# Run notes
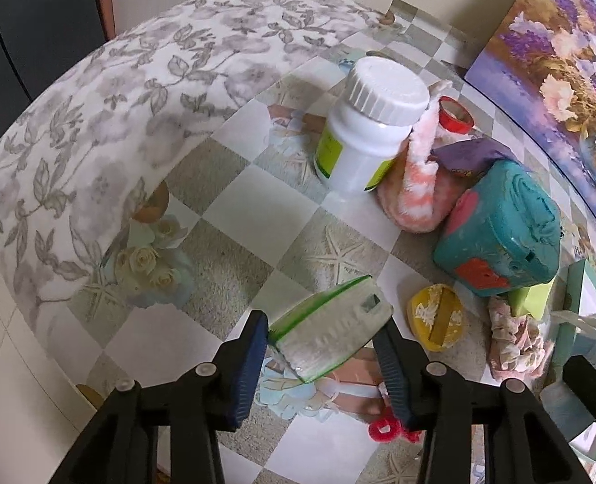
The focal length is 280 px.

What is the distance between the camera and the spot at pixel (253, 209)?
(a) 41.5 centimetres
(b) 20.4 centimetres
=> (b) 20.4 centimetres
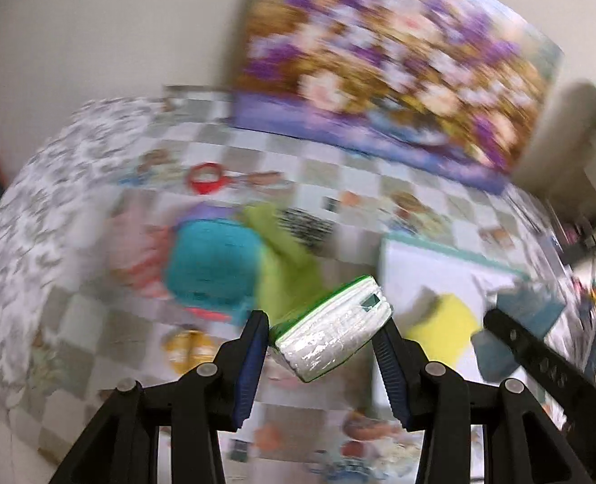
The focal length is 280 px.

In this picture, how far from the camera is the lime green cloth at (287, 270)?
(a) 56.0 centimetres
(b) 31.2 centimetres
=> (b) 31.2 centimetres
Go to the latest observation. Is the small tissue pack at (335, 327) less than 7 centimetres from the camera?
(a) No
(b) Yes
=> (a) No
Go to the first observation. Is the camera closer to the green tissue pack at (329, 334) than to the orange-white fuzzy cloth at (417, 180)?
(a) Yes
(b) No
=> (a) Yes
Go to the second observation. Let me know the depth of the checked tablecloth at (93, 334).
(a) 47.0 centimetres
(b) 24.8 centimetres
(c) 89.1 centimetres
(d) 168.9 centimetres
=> (b) 24.8 centimetres
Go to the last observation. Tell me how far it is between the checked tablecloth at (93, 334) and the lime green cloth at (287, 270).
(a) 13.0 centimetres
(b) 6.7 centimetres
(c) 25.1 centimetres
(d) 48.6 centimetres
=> (c) 25.1 centimetres
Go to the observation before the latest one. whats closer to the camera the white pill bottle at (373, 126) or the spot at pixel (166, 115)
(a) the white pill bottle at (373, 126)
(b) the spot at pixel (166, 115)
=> (a) the white pill bottle at (373, 126)
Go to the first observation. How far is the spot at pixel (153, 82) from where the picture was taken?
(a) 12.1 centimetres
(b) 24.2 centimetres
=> (b) 24.2 centimetres
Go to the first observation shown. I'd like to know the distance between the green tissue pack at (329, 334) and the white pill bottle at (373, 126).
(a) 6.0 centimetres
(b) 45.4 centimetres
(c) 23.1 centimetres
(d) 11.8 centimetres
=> (d) 11.8 centimetres
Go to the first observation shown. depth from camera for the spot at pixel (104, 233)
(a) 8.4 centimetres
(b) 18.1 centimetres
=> (b) 18.1 centimetres
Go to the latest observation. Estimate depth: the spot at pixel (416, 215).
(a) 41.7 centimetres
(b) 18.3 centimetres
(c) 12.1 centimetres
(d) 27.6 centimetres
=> (a) 41.7 centimetres
